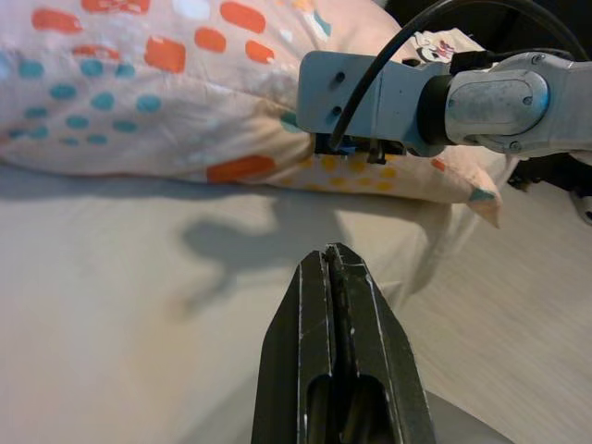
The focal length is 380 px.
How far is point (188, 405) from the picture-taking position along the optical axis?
0.232 metres

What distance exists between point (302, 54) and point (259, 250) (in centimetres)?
16.4

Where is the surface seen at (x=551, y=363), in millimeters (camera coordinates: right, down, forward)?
(618, 350, 913)

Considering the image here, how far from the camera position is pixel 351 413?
0.218 feet

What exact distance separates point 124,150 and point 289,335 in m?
0.256

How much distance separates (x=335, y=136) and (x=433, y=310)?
82.0cm

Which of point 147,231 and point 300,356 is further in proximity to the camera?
point 147,231

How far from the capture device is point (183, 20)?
0.268 meters

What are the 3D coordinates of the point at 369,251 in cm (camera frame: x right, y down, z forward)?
(7.0, 3.0, 37.5)

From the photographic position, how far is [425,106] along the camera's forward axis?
0.239 meters

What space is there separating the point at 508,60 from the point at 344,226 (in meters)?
0.207

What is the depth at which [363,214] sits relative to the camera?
402 millimetres

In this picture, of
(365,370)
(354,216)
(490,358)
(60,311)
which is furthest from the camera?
(490,358)

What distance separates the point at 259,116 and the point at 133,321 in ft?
0.561

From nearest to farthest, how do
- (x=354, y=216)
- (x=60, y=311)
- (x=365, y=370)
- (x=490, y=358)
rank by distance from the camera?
1. (x=365, y=370)
2. (x=60, y=311)
3. (x=354, y=216)
4. (x=490, y=358)

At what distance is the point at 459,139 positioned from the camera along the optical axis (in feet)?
0.788

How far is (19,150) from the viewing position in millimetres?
271

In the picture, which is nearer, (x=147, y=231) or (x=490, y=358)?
(x=147, y=231)

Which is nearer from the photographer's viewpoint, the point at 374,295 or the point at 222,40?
the point at 374,295

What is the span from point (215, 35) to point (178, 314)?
20.2cm

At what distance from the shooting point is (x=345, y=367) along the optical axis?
0.068m

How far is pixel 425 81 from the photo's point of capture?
0.239 m

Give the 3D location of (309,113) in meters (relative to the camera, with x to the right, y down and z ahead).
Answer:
(0.006, -0.066, 0.231)
